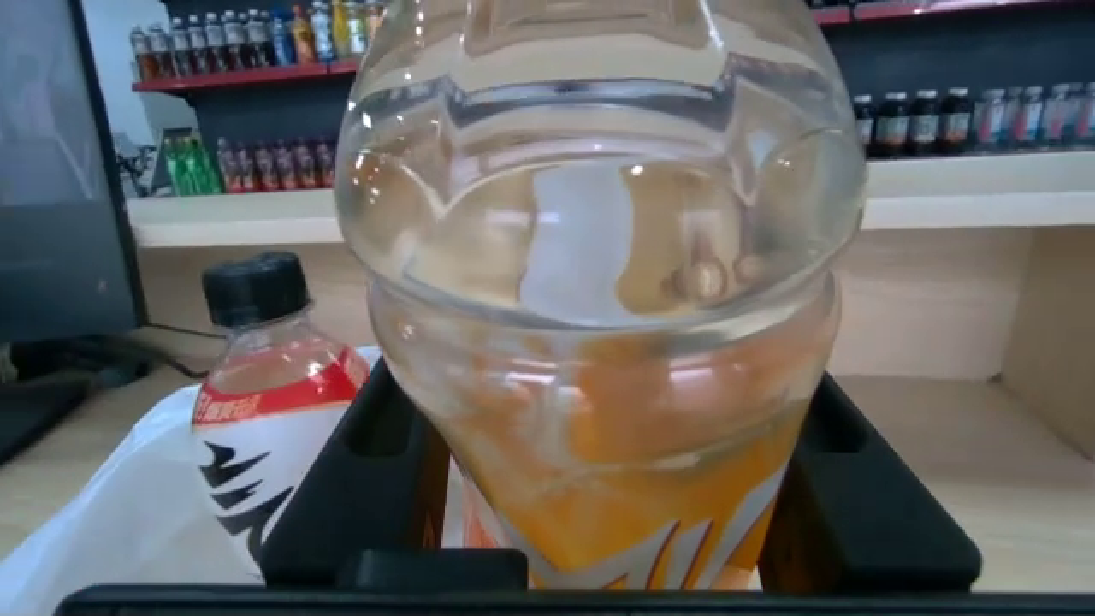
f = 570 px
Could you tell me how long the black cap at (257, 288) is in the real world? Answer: Approx. 0.030 meters.
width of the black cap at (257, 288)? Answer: Approx. 0.020 meters.
